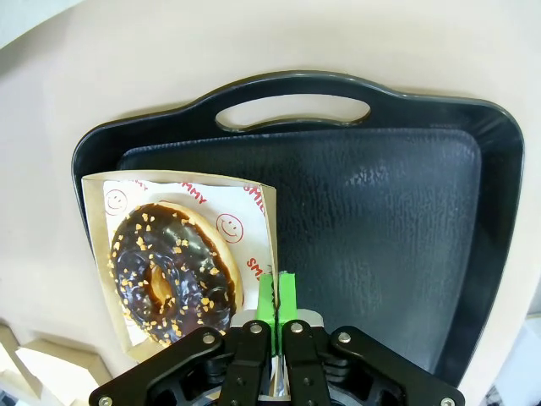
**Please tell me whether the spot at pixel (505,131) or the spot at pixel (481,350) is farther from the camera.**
spot at pixel (481,350)

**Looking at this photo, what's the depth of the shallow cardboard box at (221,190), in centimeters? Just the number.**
15.0

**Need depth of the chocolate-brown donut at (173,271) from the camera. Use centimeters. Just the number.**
14.9

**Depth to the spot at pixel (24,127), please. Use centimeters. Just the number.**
19.0

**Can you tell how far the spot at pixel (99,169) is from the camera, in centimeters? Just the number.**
18.0

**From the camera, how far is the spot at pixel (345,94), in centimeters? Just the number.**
14.0

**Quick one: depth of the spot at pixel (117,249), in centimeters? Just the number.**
16.1

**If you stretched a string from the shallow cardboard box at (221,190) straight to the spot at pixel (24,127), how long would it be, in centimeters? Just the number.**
19.6

